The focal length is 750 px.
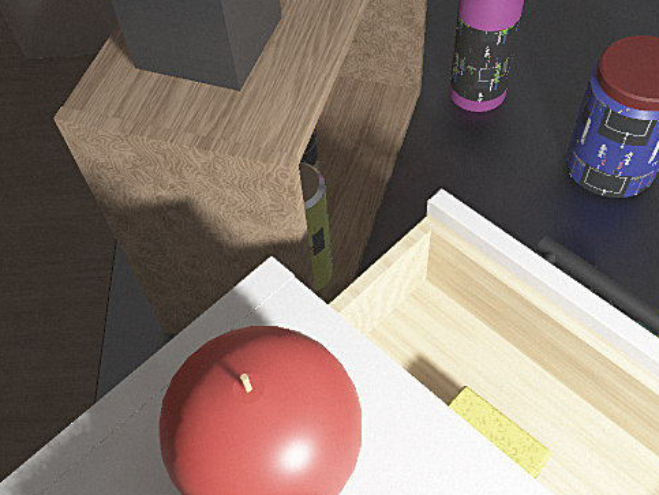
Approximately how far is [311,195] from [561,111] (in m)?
0.367

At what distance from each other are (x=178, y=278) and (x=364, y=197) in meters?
0.239

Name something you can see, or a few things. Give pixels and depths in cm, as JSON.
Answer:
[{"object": "jar", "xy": [629, 115], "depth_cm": 66.3}, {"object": "bottle", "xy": [486, 32], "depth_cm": 74.3}]

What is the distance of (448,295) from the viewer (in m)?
0.474

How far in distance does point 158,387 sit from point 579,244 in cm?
49.7

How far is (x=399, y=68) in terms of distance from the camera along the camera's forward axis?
32.47 inches

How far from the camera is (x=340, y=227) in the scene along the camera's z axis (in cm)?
74.3

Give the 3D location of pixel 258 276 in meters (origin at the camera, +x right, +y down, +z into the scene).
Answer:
(-0.037, 0.015, 0.388)

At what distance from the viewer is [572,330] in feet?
1.301

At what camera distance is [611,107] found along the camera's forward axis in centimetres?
66.9

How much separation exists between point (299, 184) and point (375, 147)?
354 millimetres

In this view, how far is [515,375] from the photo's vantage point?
1.452 ft

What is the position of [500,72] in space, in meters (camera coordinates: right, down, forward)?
(0.177, -0.181, 0.791)

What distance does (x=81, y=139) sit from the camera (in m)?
0.476

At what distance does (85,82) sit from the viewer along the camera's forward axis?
0.483m
